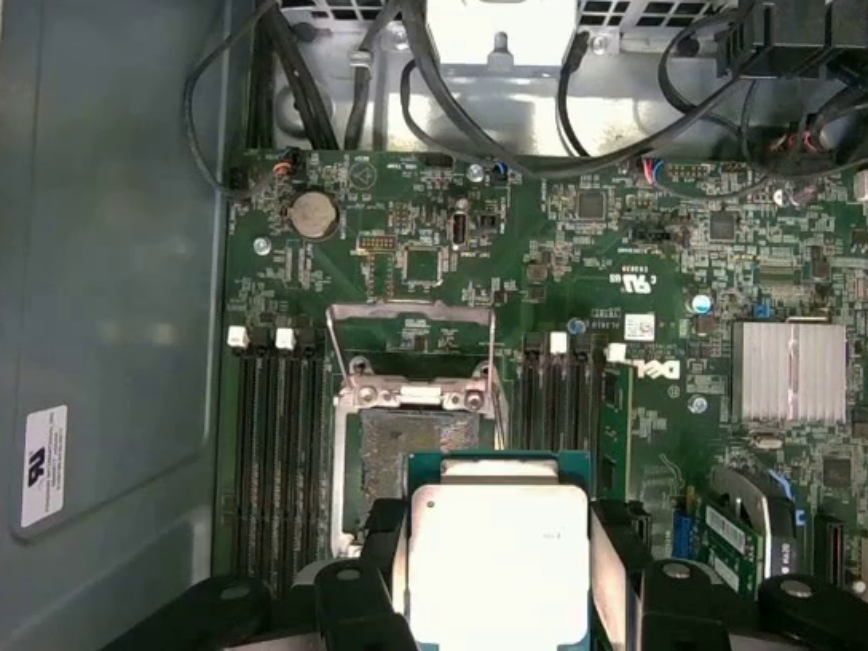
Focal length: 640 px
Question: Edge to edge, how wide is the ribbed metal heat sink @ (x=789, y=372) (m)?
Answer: 0.047 m

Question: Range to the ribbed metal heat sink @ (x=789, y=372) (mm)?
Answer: 264 mm

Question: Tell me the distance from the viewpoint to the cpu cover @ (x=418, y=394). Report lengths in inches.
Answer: 10.7 in

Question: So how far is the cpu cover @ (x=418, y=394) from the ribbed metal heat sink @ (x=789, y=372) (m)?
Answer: 0.156 m

